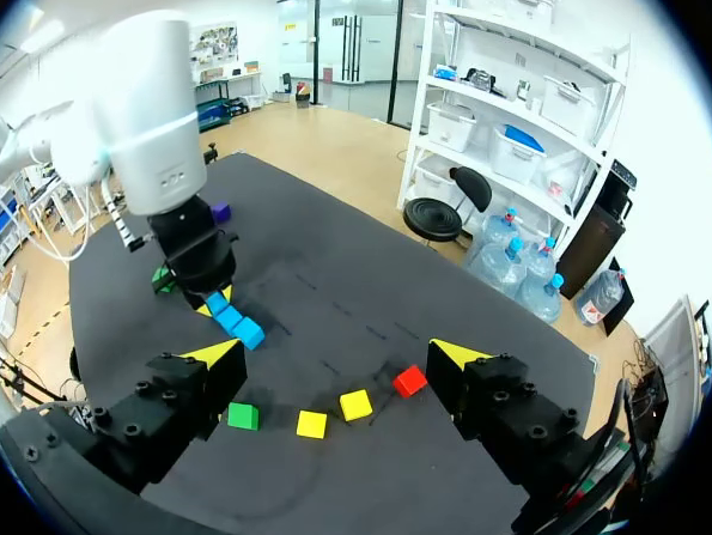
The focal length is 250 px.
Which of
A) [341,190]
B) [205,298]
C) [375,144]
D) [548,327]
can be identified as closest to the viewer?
[205,298]

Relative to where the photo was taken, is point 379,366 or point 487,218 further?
point 487,218

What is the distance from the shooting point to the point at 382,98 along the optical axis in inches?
115.92

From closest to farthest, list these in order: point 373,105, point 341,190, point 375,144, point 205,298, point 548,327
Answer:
1. point 205,298
2. point 548,327
3. point 341,190
4. point 375,144
5. point 373,105

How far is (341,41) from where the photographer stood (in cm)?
254.5

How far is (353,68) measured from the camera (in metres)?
2.80

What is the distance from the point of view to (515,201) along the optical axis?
1400 millimetres

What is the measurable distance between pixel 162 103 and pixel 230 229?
375mm

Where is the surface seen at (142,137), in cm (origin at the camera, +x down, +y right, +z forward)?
(-10.4, -17.2, 12.9)

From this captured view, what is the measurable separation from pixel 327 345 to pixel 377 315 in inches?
3.57

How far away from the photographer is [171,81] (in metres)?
0.12

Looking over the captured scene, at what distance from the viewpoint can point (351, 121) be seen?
307.1cm

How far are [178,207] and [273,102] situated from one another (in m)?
4.76

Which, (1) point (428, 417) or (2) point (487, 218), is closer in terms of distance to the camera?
(1) point (428, 417)

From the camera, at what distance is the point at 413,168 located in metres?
1.55

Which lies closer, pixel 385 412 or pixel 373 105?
pixel 385 412

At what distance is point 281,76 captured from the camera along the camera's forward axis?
3470mm

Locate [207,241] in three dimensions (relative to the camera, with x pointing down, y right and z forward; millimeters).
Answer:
(-27, -158, 236)

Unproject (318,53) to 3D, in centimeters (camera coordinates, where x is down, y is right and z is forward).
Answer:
(-332.8, -53.8, 285.8)

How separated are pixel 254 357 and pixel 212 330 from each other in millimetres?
83

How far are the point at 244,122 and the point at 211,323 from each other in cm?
364.5

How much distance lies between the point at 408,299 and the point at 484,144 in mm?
1584

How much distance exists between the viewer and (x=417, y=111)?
1.25 metres
